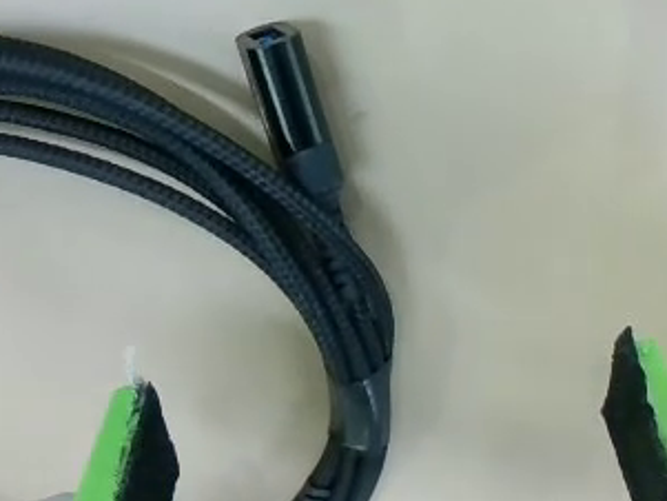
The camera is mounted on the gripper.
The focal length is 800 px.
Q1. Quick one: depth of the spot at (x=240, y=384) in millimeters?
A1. 184 millimeters

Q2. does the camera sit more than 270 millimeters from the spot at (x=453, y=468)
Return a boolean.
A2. false

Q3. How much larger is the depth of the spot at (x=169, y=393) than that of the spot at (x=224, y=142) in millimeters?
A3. 45 millimeters

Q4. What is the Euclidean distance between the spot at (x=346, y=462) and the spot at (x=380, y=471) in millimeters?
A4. 8 millimeters

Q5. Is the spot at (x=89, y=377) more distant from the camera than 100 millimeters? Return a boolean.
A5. true

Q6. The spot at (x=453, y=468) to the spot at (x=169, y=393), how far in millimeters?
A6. 72 millimeters

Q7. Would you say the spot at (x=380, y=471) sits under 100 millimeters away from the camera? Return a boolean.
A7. false

